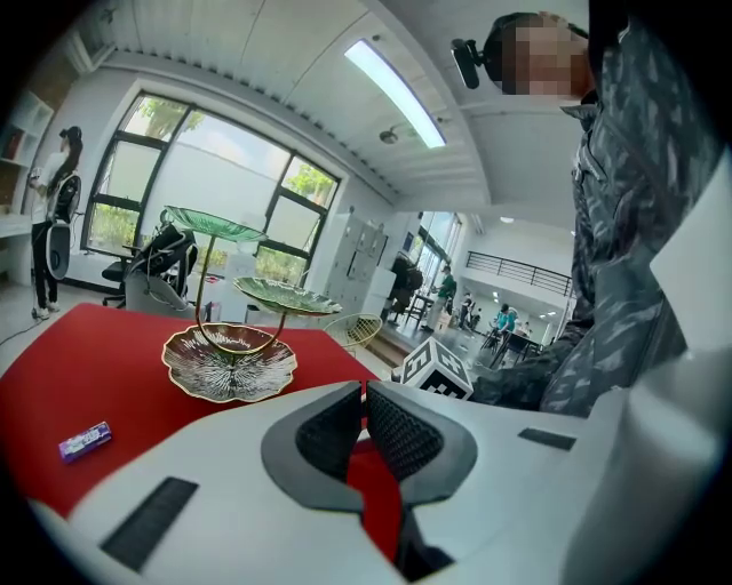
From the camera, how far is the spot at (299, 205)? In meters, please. about 2.542 m
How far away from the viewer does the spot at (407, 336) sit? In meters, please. about 3.206 m
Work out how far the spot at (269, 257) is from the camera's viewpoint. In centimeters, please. about 253.0 cm
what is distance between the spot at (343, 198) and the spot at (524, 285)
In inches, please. about 192.2 in
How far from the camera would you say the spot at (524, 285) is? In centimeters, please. about 362.3 cm
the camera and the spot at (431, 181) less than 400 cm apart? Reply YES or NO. YES
